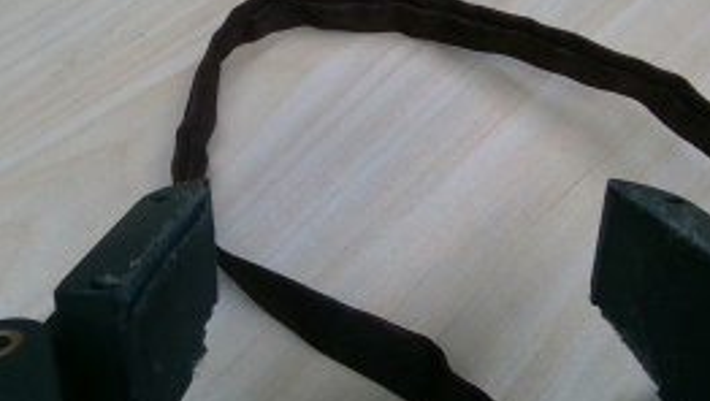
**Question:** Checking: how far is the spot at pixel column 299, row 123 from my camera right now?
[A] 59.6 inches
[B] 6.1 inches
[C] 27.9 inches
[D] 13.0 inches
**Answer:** B

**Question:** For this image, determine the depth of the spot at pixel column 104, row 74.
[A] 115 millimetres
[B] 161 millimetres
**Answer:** B

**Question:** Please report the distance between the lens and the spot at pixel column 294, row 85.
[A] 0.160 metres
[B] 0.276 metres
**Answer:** A

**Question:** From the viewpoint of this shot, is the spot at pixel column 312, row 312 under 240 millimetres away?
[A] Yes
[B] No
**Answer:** A

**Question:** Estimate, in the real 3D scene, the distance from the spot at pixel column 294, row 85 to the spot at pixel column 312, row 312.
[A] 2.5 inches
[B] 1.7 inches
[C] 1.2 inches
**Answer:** A

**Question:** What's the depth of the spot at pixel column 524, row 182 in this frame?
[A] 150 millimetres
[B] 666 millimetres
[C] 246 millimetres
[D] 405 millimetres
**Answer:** A

